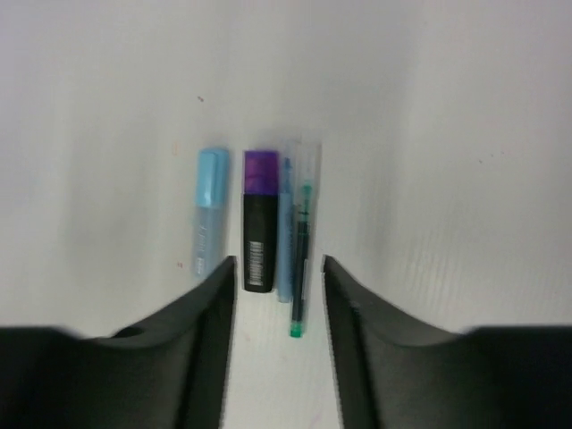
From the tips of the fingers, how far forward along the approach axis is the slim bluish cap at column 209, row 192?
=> Close to 10.5 centimeters.
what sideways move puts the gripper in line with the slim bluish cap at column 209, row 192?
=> About 5.4 centimeters left, I think.
